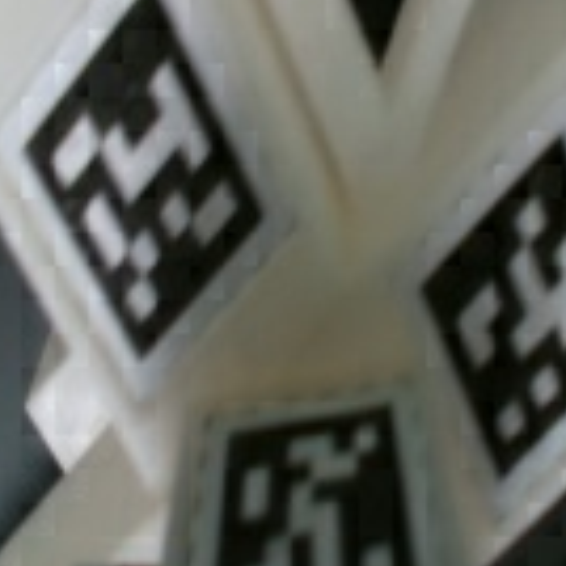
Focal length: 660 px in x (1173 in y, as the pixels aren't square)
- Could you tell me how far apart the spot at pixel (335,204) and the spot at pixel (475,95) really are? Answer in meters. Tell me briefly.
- Just about 0.020 metres.
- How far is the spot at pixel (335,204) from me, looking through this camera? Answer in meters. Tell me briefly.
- Close to 0.089 metres.
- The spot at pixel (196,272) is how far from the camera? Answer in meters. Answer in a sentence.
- The spot at pixel (196,272) sits about 0.085 metres away.
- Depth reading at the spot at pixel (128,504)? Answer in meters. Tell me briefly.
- 0.097 metres from the camera.
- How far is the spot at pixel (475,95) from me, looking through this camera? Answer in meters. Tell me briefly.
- Depth: 0.085 metres.
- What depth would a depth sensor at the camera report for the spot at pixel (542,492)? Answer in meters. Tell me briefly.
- Depth: 0.091 metres.
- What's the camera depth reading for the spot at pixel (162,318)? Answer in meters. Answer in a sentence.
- The camera is 0.087 metres from the spot at pixel (162,318).
